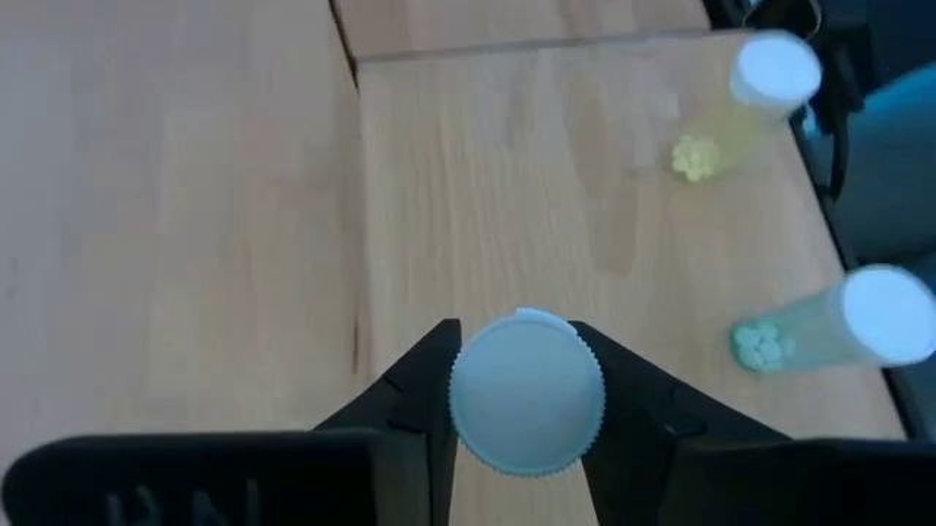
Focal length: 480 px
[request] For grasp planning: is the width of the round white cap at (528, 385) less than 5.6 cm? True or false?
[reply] True.
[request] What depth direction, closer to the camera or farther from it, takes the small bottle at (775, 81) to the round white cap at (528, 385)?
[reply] Closer.
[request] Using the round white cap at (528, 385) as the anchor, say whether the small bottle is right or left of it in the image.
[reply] Right.
